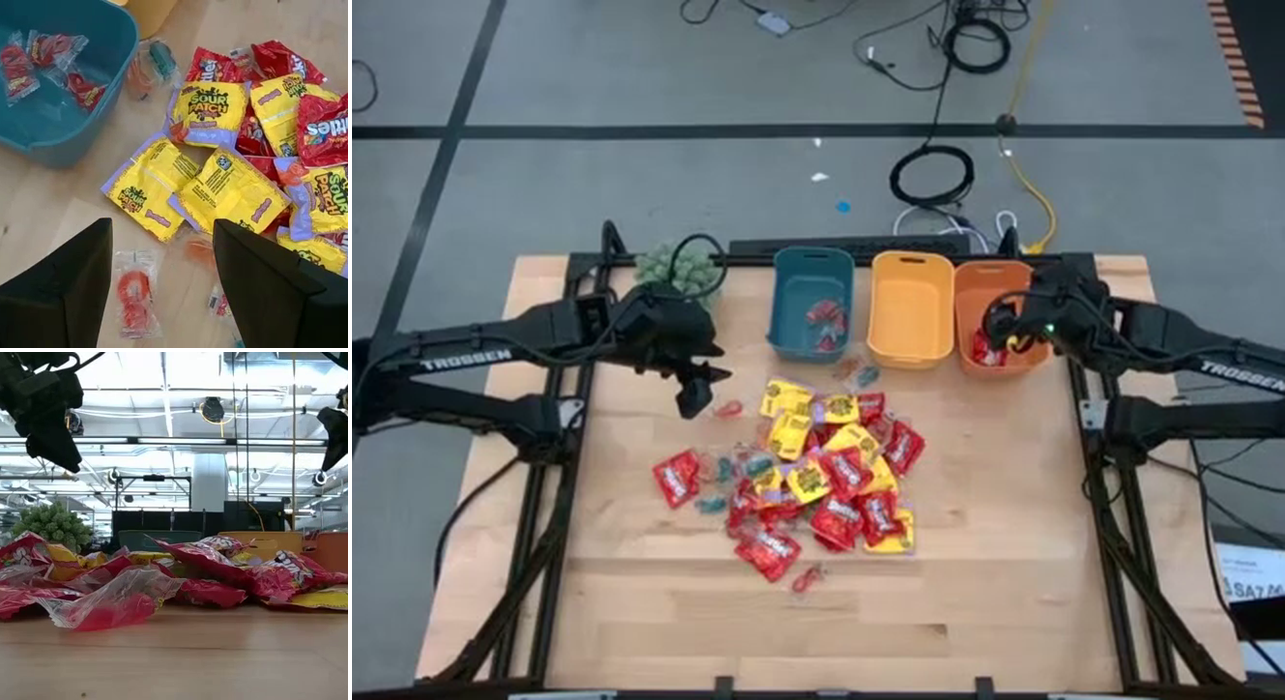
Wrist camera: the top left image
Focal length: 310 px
Work out how far the gripper fingertips are from the teal bin @ x=38, y=67.
1. 42.3 cm
2. 26.7 cm
3. 16.9 cm
2.
